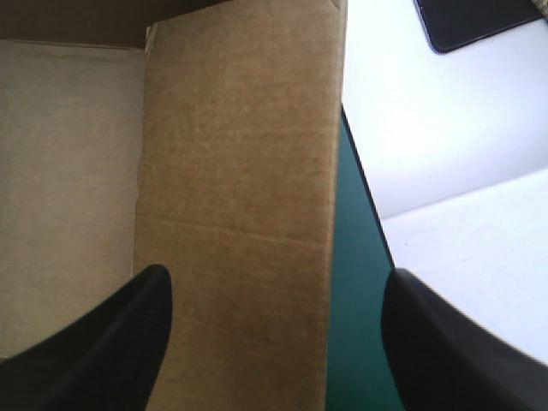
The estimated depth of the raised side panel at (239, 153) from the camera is 16.7 cm.
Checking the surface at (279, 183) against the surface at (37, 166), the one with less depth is the surface at (279, 183).
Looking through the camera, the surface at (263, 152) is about 16.0 cm away.
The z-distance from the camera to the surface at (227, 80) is 17.3 cm.
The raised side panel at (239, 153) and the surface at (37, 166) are 14.3 cm apart.
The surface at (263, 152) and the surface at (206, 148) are 3.1 cm apart.
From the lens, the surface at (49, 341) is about 8.0 cm away.
